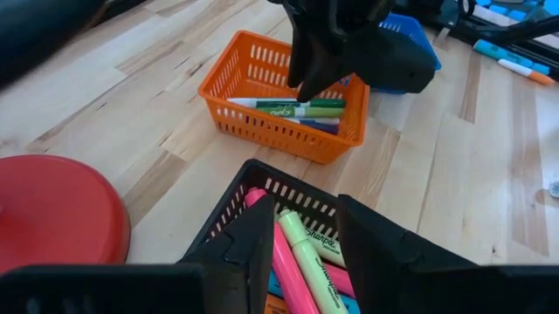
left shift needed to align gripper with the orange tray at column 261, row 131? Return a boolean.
True

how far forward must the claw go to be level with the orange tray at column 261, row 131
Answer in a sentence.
The axial distance from the jaws to the orange tray at column 261, row 131 is 16.8 centimeters.

